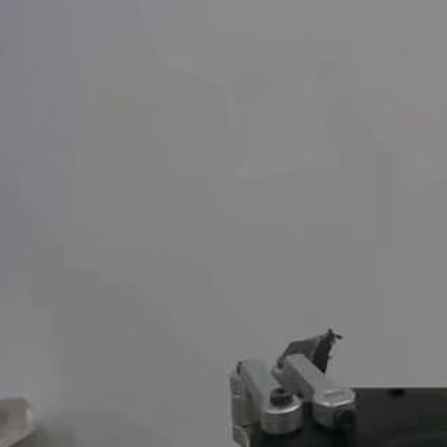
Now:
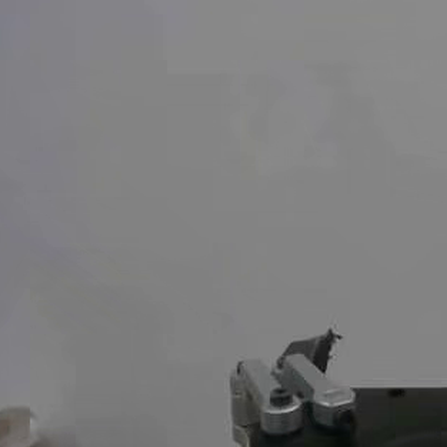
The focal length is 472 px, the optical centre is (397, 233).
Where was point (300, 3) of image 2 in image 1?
[289, 0]
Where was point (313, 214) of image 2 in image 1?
[303, 209]
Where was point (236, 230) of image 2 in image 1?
[227, 224]
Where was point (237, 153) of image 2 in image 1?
[228, 149]
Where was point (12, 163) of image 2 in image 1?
[5, 159]
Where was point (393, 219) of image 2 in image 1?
[381, 213]
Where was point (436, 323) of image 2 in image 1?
[423, 314]
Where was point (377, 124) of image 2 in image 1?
[365, 120]
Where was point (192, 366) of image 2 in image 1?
[185, 357]
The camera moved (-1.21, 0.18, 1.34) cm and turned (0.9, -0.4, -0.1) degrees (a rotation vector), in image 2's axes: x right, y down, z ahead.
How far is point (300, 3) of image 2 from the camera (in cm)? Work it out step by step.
Match in image 1: (289, 0)
Lens distortion: small
Without the rotation = (289, 0) rotated by (-0.9, 0.4, 0.1) degrees = (294, 9)
Parallax in x = 294 - 300 = -6 px, too small to triangulate
Depth by eye ≈ 60.3 cm
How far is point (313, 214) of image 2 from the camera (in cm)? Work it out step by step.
Match in image 1: (303, 209)
Lens distortion: small
Without the rotation = (303, 209) rotated by (-0.9, 0.4, 0.1) degrees = (307, 216)
Parallax in x = 307 - 313 = -6 px, too small to triangulate
Depth by eye ≈ 61.4 cm
